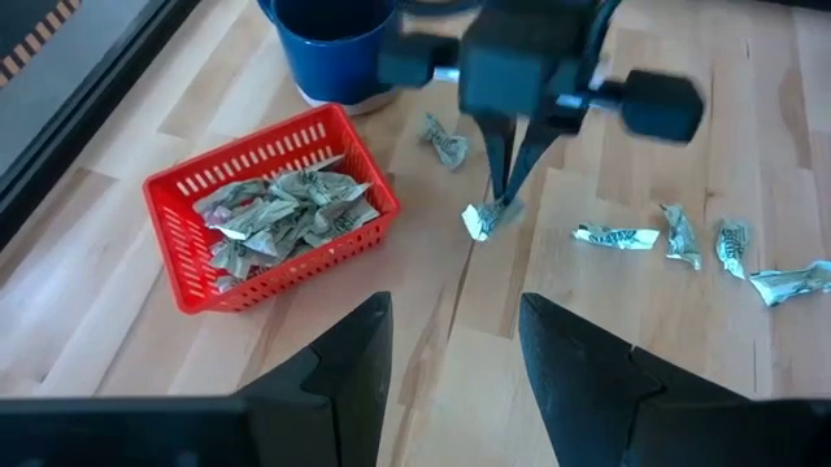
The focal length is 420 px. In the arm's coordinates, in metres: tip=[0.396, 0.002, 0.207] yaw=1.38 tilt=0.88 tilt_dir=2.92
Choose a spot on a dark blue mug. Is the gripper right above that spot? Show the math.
Dark blue mug: pixel (333, 30)
Spot straight below the gripper: (426, 415)
Gap right in the image: about -0.088 m
Gap up in the image: about 0.328 m
Image right, in the arm's axes = (cos(yaw), sin(yaw)) = (cos(1.38), sin(1.38)) = (0.190, 0.982)
Image up, in the arm's axes = (-sin(yaw), cos(yaw)) = (-0.982, 0.190)
Move = gap right * image right + gap up * image up = -0.088 * (0.190, 0.982) + 0.328 * (-0.982, 0.190) = (-0.339, -0.024) m
New position = tip + move = (0.396, 0.002) + (-0.339, -0.024) = (0.057, -0.022) m
Length of the move = sqrt((-0.339)^2 + (-0.024)^2) = 0.340 m
Lined up (within 0.02 m)? 0.340 >= 0.02, so no
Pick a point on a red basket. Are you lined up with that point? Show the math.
Red basket: pixel (304, 140)
Spot straight below the gripper: (426, 415)
Gap right in the image: about -0.098 m
Gap up in the image: about 0.196 m
Image right, in the arm's axes = (cos(yaw), sin(yaw)) = (cos(1.38), sin(1.38)) = (0.190, 0.982)
Image up, in the arm's axes = (-sin(yaw), cos(yaw)) = (-0.982, 0.190)
Move = gap right * image right + gap up * image up = -0.098 * (0.190, 0.982) + 0.196 * (-0.982, 0.190) = (-0.211, -0.059) m
New position = tip + move = (0.396, 0.002) + (-0.211, -0.059) = (0.185, -0.057) m
Length of the move = sqrt((-0.211)^2 + (-0.059)^2) = 0.219 m
Lined up (within 0.02 m)? 0.219 >= 0.02, so no
